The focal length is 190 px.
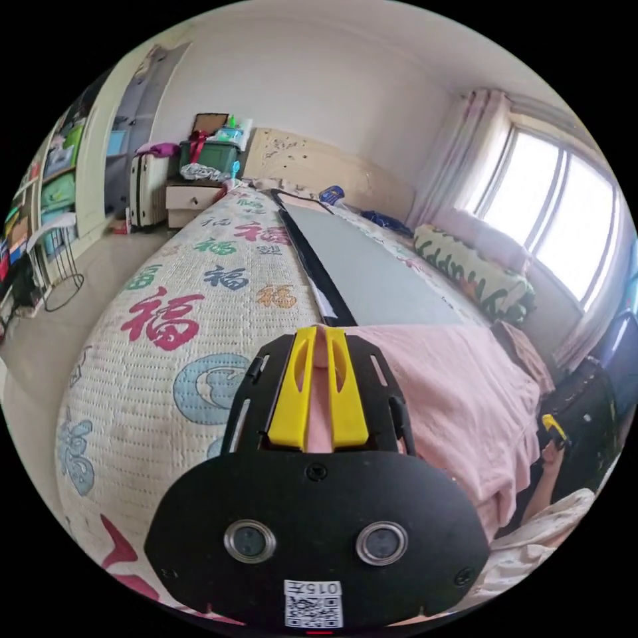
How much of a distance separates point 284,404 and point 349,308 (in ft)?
0.989

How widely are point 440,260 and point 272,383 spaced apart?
154.6 centimetres

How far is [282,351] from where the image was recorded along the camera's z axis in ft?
0.325

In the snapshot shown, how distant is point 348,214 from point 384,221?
1.694ft

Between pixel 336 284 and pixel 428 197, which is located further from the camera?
pixel 428 197

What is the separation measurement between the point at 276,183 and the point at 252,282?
5.573 feet

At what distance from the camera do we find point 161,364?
170mm

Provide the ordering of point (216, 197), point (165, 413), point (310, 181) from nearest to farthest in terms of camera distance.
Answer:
point (165, 413) < point (216, 197) < point (310, 181)

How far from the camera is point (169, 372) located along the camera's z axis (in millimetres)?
168

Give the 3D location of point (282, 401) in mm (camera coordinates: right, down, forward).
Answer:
(-16, 32, 74)

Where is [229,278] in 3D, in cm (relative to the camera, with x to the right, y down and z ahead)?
(-18.2, -9.2, 33.6)

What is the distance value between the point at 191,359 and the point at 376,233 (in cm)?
145.0

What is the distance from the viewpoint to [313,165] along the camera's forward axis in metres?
1.630

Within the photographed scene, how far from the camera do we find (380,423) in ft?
0.210

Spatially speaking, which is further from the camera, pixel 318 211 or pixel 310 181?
pixel 310 181

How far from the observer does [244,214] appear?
2.323ft

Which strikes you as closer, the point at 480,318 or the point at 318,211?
the point at 480,318

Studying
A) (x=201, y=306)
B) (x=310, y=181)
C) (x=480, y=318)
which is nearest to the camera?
(x=201, y=306)

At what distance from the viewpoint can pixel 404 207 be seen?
2.227 metres

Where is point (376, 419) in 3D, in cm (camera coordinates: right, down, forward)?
(2.1, 3.7, 6.6)

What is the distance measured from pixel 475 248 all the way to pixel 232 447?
1633 mm

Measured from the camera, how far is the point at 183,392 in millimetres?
161

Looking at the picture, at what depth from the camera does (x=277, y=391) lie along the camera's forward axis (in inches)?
3.07
